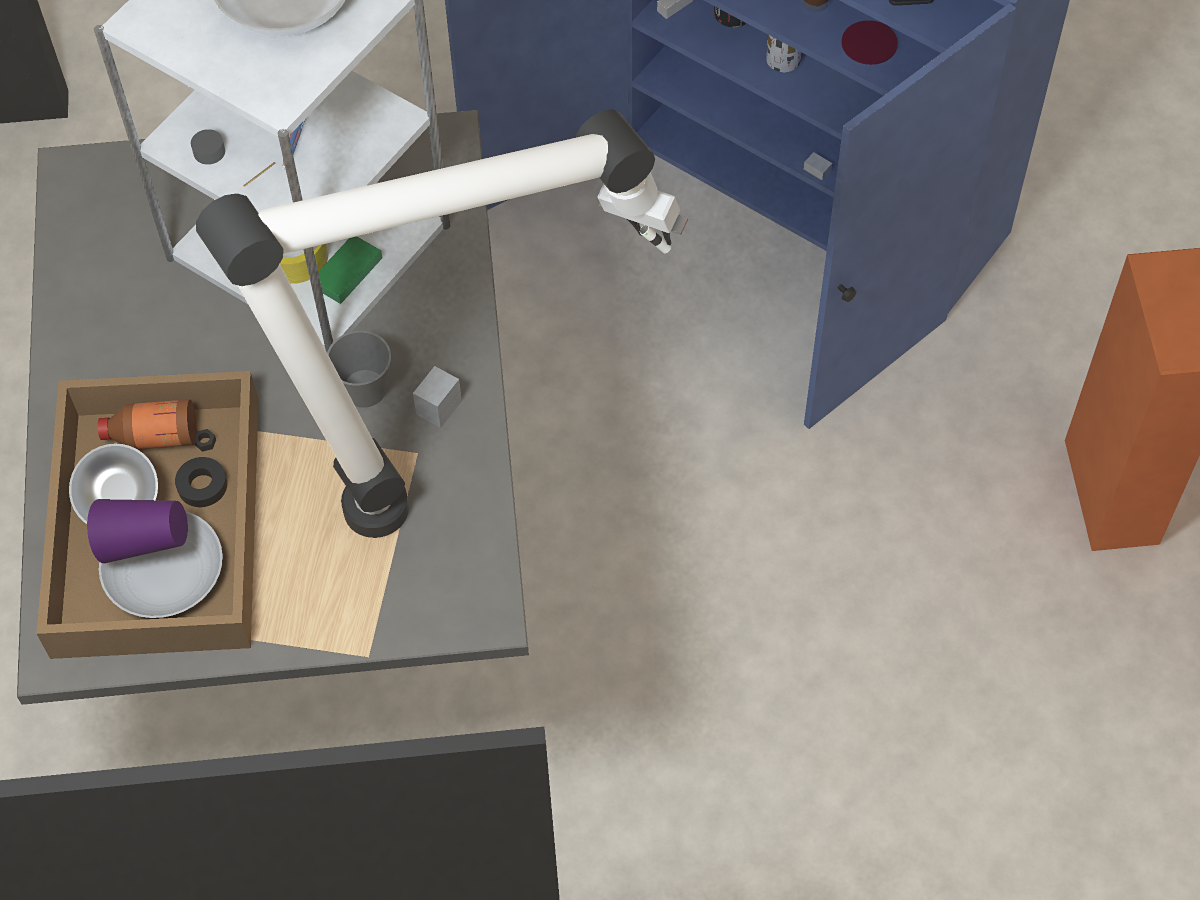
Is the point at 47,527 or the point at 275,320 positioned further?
the point at 47,527

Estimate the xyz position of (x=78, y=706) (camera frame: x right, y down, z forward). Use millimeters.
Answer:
(-900, 443, 3738)

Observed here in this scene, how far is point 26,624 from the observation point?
2.836m

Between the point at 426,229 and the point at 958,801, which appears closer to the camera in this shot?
the point at 426,229

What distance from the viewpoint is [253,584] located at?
9.388ft

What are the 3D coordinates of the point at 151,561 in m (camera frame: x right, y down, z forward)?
(-0.595, 0.148, 2.873)

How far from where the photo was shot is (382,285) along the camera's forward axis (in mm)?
3085

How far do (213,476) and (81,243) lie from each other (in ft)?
1.532

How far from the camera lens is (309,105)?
2.643m

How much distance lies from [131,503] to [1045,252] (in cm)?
208.8

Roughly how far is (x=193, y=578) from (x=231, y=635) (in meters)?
0.123

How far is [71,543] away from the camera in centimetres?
289.3

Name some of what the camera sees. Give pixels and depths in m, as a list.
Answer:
- nut (205, 435): 2.969 m

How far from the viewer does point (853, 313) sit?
3762 millimetres

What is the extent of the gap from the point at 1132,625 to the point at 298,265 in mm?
1645

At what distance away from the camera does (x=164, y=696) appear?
12.287ft

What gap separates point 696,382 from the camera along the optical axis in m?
4.057

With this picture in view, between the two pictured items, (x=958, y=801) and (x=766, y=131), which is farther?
(x=766, y=131)
